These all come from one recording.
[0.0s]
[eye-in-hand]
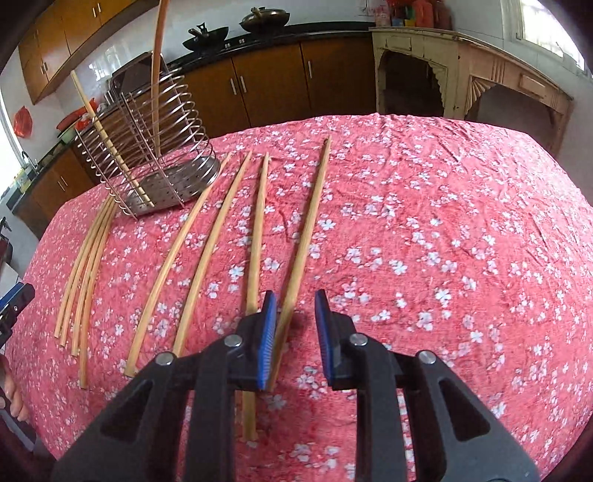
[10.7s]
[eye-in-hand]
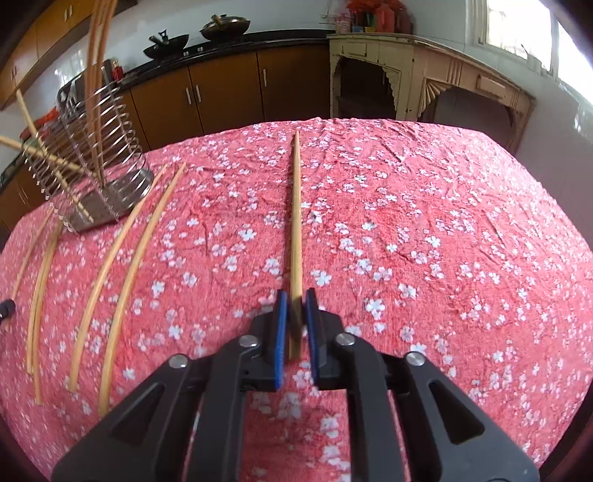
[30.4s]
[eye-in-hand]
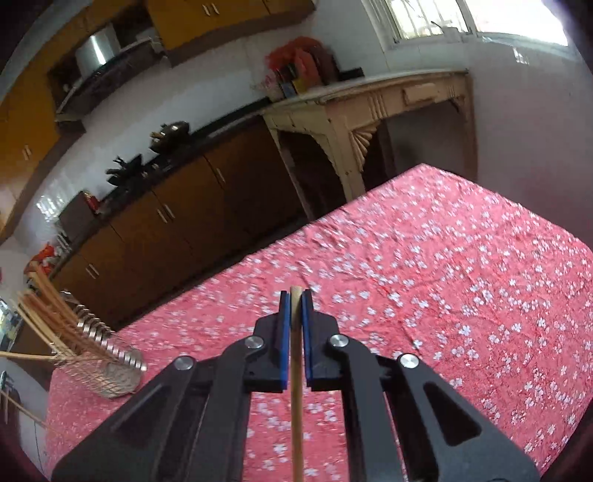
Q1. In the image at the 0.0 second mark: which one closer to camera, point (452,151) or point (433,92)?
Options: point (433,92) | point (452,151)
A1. point (452,151)

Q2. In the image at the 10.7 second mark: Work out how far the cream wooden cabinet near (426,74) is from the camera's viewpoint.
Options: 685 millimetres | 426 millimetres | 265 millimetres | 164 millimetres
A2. 426 millimetres

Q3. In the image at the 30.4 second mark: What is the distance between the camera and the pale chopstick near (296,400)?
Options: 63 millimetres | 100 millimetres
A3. 100 millimetres

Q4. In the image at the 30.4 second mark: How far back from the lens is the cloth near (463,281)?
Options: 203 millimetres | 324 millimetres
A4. 203 millimetres

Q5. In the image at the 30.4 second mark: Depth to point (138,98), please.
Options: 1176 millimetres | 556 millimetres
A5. 1176 millimetres

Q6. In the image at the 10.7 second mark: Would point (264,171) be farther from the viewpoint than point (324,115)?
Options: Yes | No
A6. No

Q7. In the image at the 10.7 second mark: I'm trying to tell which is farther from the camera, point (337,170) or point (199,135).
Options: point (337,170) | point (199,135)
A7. point (199,135)

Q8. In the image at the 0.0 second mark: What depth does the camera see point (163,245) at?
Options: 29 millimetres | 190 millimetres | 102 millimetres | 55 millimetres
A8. 190 millimetres

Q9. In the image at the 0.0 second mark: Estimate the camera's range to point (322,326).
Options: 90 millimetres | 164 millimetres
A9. 90 millimetres

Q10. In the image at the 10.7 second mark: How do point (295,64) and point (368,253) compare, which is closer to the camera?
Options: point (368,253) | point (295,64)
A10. point (368,253)

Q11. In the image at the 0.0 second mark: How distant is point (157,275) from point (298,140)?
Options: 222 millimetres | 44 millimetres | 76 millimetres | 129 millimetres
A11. 222 millimetres

